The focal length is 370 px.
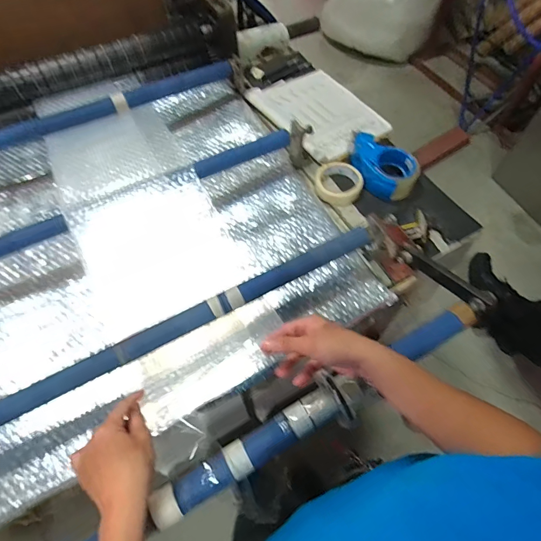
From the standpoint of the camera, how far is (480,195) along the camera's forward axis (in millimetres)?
1759

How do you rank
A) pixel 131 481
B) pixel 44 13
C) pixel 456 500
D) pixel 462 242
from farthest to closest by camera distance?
1. pixel 44 13
2. pixel 462 242
3. pixel 131 481
4. pixel 456 500

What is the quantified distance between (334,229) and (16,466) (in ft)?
2.006

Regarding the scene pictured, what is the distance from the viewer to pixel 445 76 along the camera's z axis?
7.159 ft

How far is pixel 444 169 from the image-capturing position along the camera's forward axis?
1860mm

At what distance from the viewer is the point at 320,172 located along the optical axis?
2.492ft

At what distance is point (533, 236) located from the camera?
1619 millimetres

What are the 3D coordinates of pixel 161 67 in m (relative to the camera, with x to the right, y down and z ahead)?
(-0.261, -0.490, 0.892)

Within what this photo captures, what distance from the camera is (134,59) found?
0.853m

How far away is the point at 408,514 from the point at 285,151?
2.262 ft

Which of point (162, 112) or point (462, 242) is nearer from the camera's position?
point (462, 242)

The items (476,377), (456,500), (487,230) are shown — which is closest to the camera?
(456,500)

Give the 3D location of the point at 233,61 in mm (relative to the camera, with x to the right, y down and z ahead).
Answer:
(-83, -476, 835)

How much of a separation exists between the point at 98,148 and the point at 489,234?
66.27 inches

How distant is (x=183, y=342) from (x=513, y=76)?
2.472m

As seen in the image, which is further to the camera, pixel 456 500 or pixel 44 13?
pixel 44 13

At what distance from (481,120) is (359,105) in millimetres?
1479

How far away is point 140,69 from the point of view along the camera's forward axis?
0.875m

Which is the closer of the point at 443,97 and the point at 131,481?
the point at 131,481

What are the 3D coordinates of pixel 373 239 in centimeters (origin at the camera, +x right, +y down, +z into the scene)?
(16.9, -5.1, 60.0)

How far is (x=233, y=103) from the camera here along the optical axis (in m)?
0.883

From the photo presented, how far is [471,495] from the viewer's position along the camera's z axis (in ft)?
0.820

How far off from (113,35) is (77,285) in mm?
639
